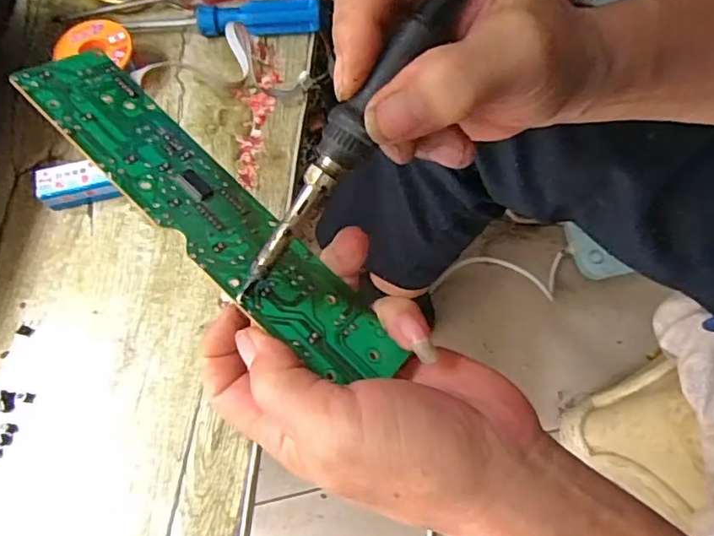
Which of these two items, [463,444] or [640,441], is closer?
[463,444]

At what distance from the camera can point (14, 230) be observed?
362 millimetres

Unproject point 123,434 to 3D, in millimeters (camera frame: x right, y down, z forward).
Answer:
(-134, 96, 310)

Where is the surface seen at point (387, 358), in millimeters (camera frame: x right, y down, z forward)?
(13, 39, 238)

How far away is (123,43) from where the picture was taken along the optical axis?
0.382 metres

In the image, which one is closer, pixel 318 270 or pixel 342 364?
pixel 342 364

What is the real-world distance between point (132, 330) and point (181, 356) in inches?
1.43

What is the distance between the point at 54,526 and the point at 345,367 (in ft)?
0.670

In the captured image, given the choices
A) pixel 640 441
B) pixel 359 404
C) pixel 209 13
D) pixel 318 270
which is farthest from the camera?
pixel 640 441

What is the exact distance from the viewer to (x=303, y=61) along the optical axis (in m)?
0.408

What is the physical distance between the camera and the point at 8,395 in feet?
1.045

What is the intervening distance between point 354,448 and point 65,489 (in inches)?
8.28

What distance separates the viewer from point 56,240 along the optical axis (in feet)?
1.178

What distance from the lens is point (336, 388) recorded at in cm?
20.1

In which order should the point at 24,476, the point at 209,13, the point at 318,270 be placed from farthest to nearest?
the point at 209,13 > the point at 24,476 > the point at 318,270

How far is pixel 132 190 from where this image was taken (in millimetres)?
234

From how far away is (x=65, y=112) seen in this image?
24.1 centimetres

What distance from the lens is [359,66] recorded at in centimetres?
20.3

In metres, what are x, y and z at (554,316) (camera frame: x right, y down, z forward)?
(0.290, 0.073, 0.828)

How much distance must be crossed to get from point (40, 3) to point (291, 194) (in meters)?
0.269

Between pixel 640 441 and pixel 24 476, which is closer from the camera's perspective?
pixel 24 476

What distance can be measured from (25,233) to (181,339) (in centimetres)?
13.5

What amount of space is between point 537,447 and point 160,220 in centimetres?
17.6
